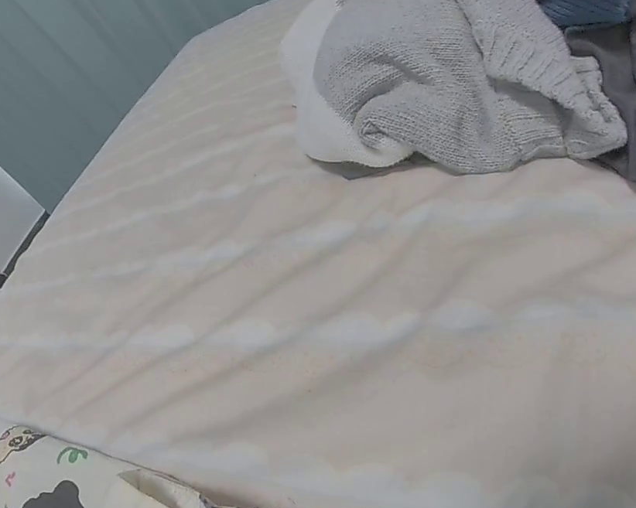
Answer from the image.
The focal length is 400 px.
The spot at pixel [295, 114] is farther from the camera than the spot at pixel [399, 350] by twenty-three centimetres.
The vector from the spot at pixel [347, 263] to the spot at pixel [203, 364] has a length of ten centimetres.
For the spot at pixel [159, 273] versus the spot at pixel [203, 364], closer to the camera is the spot at pixel [203, 364].
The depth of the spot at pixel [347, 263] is twenty-three centimetres.
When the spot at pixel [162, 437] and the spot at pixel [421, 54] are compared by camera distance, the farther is the spot at pixel [421, 54].
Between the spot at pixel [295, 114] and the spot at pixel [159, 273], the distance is twenty-two centimetres.
